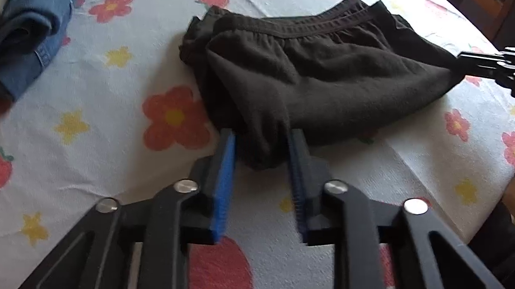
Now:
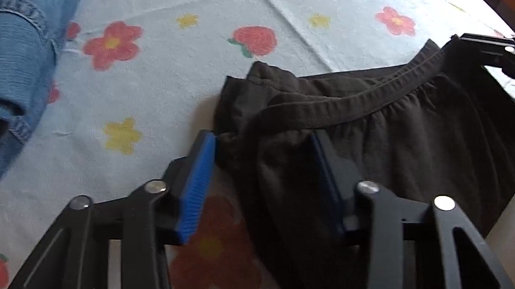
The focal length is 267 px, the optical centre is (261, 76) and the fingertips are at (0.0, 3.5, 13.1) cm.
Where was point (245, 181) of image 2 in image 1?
[200, 71]
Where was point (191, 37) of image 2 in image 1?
[168, 0]
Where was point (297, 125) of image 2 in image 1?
[234, 26]
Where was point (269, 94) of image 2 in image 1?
[218, 18]
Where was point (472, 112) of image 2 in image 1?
[380, 43]
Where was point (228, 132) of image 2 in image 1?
[189, 39]
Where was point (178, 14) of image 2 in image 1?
out of view
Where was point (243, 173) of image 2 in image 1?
[199, 61]
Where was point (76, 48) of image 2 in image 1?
[83, 11]
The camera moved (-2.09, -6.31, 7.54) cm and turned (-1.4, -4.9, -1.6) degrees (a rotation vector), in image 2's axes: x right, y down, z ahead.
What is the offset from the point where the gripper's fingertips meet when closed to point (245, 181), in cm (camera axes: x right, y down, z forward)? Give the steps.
Match in image 1: (200, 71)
Lens distortion: small
Corrected for the turn = (200, 71) rotated by (1.4, 4.9, 1.6) degrees = (224, 63)
Parallax in y = 63 - 181 = -118 px
Pixels from centre = 63 - 76 = -13 px
Depth = (focal length * move down - pixels from centre * move ahead) / parallax = (267 * (-6.31) - (-13) * 7.54) / (-118) = (-1684.77 - (-98.02)) / (-118) = -1586.75 / (-118) = 13.4 cm
Right of the camera: about -0.9 cm
Down from the camera: about 5.6 cm
Offset = (right, down, depth) - fingertips = (-0.9, 5.6, 13.4) - (0.0, 3.5, 13.1) = (-0.9, 2.1, 0.3) cm
If I closed now, would that point be between the fingertips? no
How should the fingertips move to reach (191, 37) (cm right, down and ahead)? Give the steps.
Match in image 1: (168, 0)
Lens distortion: too large to triangulate
Estimated depth: about 20.6 cm
Right of the camera: about -5.6 cm
Down from the camera: about -3.1 cm
Offset = (right, down, depth) - fingertips = (-5.6, -3.1, 20.6) - (0.0, 3.5, 13.1) = (-5.6, -6.6, 7.5) cm
If I closed now, would that point be between the fingertips? no
